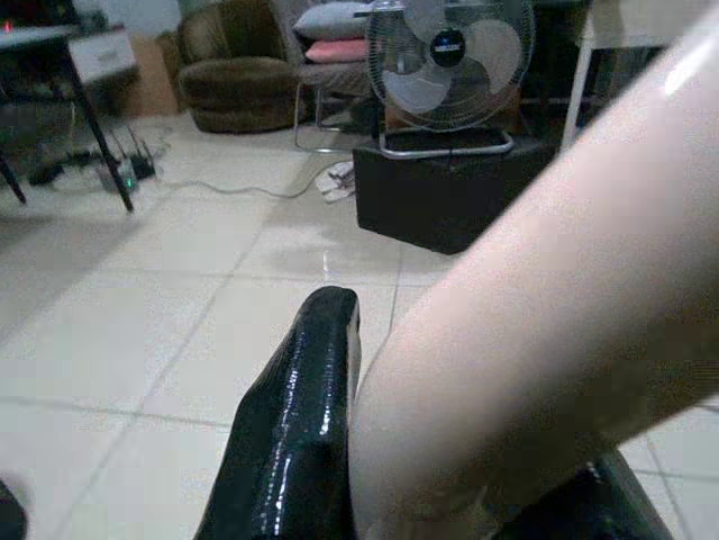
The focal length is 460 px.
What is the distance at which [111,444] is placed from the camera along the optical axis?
3.229 feet

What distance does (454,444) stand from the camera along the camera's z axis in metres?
0.074

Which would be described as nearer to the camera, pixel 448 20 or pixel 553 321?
pixel 553 321

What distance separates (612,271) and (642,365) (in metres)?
0.015

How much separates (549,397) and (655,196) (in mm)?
33

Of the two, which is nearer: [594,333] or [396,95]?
[594,333]

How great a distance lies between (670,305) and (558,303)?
14 mm

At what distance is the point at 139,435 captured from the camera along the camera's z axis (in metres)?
0.996

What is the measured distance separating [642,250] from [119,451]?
3.706ft

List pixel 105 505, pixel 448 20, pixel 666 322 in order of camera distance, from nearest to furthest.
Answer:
pixel 666 322, pixel 105 505, pixel 448 20

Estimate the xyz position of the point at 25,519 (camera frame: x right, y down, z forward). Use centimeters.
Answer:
(-63.4, 47.3, 88.0)

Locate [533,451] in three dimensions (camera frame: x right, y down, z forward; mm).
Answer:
(30, 31, 78)

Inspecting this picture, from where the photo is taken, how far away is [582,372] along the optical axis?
0.067 meters

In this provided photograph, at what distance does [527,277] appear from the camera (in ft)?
0.225

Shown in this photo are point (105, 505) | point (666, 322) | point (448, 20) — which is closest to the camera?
point (666, 322)

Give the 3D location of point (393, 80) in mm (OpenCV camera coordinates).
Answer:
(105, -551, 1311)

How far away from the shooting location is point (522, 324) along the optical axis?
0.069 metres

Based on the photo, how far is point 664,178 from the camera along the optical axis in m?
0.060

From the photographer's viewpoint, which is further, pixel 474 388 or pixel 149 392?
pixel 149 392

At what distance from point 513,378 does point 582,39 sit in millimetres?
1589

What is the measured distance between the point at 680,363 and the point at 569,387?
1.5cm

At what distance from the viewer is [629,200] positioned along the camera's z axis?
6.2 cm

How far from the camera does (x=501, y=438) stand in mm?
77
